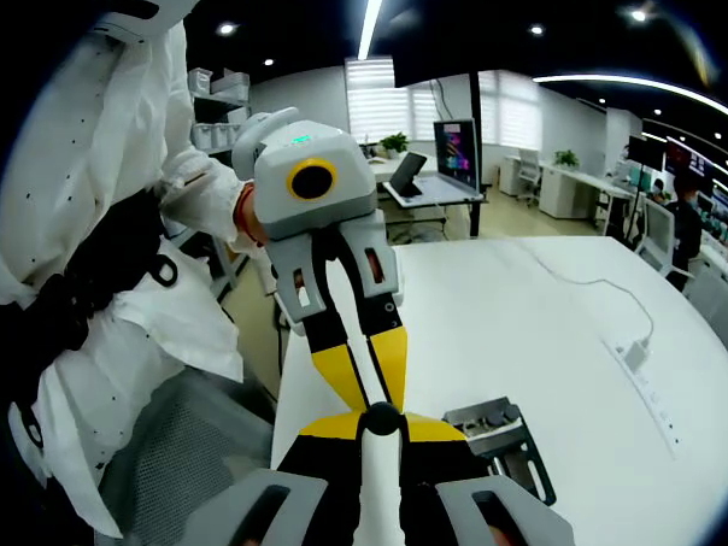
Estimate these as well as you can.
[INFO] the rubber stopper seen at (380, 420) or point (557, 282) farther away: Point (557, 282)
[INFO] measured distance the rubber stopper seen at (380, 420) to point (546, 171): 387 cm
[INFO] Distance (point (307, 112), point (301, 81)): 63 cm
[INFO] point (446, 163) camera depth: 86 cm
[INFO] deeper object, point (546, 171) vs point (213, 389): Point (546, 171)
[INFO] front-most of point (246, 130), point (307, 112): Point (246, 130)
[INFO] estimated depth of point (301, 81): 336 cm
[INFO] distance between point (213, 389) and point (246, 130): 27 cm
